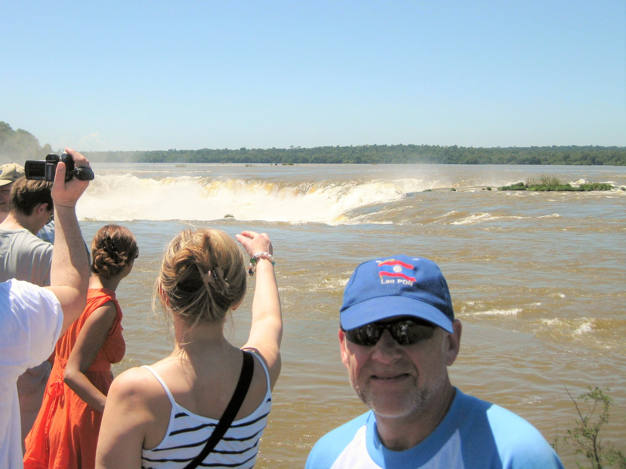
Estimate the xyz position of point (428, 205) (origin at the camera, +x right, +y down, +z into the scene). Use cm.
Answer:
(540, -138, 2523)

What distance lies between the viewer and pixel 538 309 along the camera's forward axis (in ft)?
28.0

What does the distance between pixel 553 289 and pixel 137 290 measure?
25.2ft

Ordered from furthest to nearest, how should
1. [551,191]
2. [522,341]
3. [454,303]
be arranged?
1. [551,191]
2. [454,303]
3. [522,341]

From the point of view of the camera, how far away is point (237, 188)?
36.2 m

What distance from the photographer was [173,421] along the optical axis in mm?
1647

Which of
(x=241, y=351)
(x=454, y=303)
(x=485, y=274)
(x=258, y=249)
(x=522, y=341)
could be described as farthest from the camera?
(x=485, y=274)

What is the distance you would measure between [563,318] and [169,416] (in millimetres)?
7687

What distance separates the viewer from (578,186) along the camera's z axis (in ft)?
108

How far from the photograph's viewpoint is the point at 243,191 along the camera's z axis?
117ft

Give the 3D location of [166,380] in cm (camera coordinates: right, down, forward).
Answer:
(-45, 45, 167)

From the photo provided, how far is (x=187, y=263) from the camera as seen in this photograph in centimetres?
175

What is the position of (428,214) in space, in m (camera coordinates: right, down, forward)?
(4.87, -0.84, 22.64)

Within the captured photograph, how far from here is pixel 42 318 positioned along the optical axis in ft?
5.83

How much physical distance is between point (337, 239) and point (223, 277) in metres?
15.1

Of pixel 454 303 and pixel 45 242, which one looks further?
pixel 454 303

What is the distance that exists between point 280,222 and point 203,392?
2228cm

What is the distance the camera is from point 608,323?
7.83m

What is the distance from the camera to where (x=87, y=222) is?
2314cm

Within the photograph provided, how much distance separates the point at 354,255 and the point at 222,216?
18.5 m

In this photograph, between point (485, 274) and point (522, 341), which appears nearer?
point (522, 341)

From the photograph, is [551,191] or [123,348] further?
[551,191]

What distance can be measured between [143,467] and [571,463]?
3.40 m
